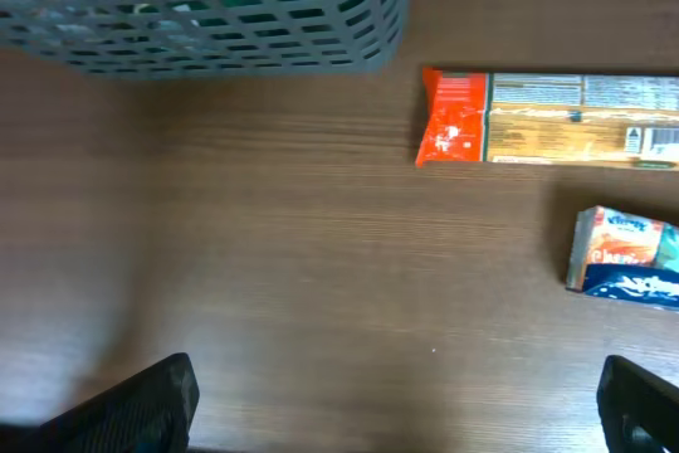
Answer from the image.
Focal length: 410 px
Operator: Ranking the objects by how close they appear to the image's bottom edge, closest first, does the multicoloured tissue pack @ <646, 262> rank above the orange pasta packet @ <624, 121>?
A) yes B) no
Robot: A
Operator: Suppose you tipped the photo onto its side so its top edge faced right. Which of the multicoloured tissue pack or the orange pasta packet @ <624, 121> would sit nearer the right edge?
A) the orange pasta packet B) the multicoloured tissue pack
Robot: A
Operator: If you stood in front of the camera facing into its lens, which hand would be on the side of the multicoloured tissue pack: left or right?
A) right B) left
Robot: B
